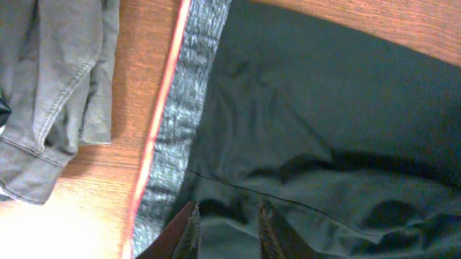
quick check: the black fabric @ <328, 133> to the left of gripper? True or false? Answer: false
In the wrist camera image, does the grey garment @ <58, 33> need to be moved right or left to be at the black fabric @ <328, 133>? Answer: right
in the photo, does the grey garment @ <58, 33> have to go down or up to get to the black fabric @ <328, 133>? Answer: down
